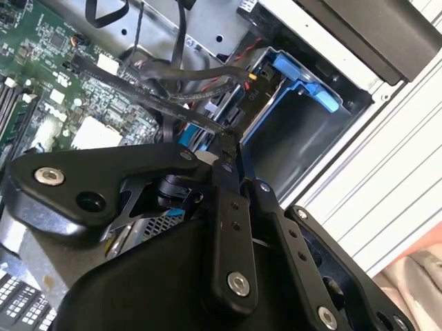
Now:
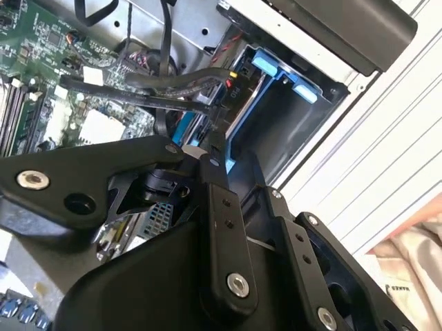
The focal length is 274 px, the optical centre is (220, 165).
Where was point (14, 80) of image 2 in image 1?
[8, 79]
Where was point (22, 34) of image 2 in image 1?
[23, 34]
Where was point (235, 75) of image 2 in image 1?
[255, 77]
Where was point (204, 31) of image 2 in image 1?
[218, 38]
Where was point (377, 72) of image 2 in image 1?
[402, 81]
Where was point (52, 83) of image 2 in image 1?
[48, 86]
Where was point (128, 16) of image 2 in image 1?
[138, 24]
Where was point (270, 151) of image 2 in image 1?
[279, 166]
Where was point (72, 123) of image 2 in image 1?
[65, 130]
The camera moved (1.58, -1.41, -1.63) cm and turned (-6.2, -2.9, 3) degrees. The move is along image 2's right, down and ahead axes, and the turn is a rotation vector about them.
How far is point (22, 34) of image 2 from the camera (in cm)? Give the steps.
In image 1: (23, 34)
Lens distortion: small
Corrected for the turn = (23, 34) rotated by (6.2, 2.9, -3) degrees = (26, 12)
Shift in y = 12 - 34 = -22 px
Pixels from centre = 12 - 165 = -153 px
Depth = (focal length * move down - pixels from centre * move ahead) / shift = (274 * (-1.41) - (-153) * (-1.63)) / (-22) = (-386.34 - 249.39) / (-22) = -635.73 / (-22) = 28.9 cm
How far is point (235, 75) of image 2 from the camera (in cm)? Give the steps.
In image 1: (255, 77)
Lens distortion: small
Corrected for the turn = (255, 77) rotated by (6.2, 2.9, -3) degrees = (265, 40)
Shift in y = 40 - 75 = -35 px
Pixels from centre = 40 - 165 = -125 px
Depth = (focal length * move down - pixels from centre * move ahead) / shift = (274 * (-1.41) - (-125) * (-1.63)) / (-35) = (-386.34 - 203.75) / (-35) = -590.09 / (-35) = 16.9 cm
